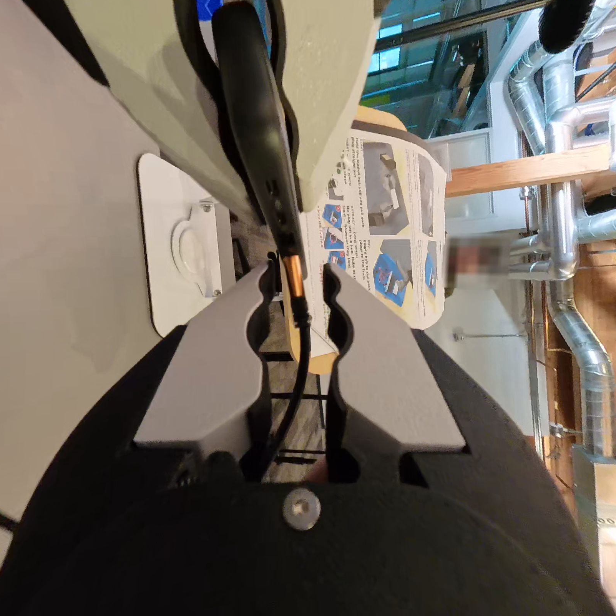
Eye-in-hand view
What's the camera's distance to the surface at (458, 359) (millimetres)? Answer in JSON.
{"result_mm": 4392}
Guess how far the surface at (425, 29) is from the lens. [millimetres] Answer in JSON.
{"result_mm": 1376}
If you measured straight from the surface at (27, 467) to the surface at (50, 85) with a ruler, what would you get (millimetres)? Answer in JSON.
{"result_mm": 307}
